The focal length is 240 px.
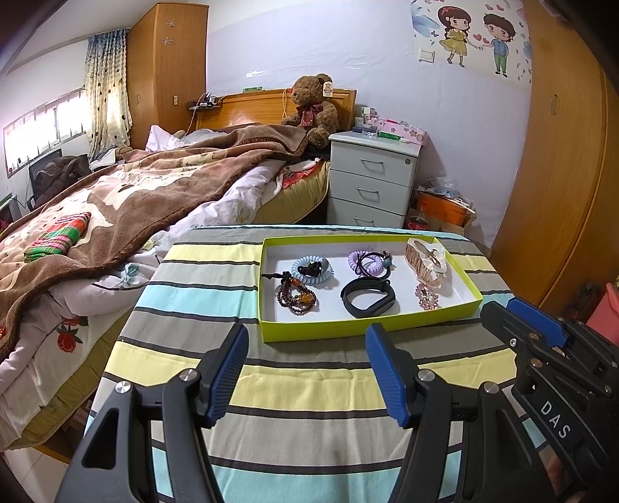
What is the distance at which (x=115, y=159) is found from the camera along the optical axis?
5.045ft

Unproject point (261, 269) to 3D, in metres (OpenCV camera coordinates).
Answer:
(-0.054, 0.004, 0.286)

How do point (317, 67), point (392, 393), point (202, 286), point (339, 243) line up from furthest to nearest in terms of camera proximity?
point (317, 67), point (339, 243), point (202, 286), point (392, 393)

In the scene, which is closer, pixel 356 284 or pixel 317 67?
pixel 356 284

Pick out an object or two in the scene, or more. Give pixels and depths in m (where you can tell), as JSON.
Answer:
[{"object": "striped desk", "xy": [310, 387], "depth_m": 0.199}, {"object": "black band", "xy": [368, 298]}, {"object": "dark beaded bracelet", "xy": [296, 296]}, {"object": "purple coil tie", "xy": [366, 262]}, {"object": "pale blue coil tie", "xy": [312, 266]}]

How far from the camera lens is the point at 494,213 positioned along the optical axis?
1.105m

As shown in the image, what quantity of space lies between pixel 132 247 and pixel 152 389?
1.697ft

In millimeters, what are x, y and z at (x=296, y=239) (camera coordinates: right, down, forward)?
(-14, -38, 337)

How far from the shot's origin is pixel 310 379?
0.205 meters

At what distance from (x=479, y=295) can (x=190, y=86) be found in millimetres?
2422

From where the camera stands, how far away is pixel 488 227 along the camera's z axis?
1.165 meters

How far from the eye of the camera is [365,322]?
22.6 centimetres

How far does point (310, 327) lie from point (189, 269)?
21.0 cm

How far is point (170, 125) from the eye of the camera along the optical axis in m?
1.541

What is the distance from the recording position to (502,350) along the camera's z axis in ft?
0.701

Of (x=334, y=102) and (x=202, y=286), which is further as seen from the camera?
(x=334, y=102)

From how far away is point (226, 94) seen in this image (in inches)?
61.96

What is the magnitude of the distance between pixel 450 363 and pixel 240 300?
25.6 centimetres
